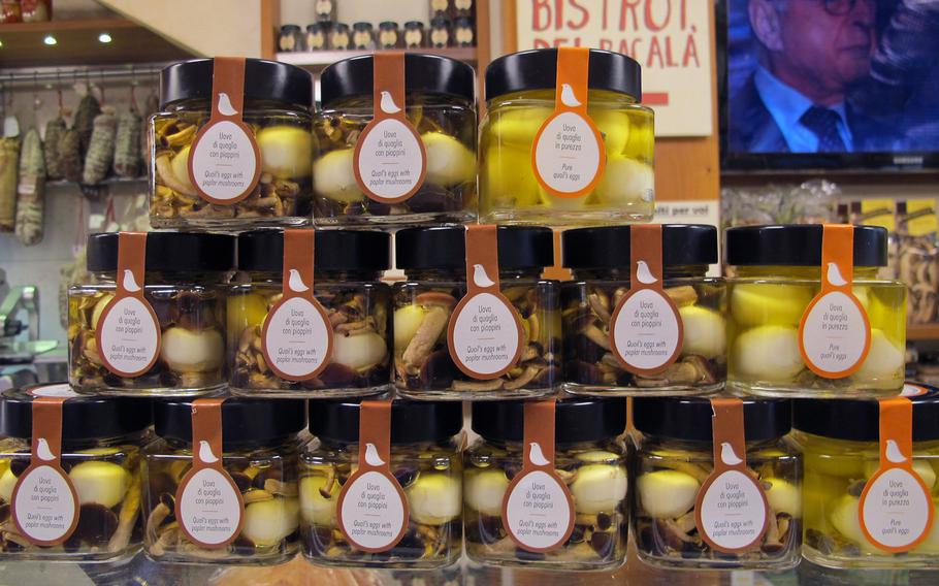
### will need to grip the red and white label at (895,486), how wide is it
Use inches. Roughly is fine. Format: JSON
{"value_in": 1}

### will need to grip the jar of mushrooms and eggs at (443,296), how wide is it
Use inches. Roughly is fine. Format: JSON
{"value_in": 3}

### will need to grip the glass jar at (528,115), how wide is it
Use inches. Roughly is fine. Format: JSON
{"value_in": 3}

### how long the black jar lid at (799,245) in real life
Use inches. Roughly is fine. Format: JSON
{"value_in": 3}

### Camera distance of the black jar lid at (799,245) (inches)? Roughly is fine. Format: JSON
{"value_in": 19}

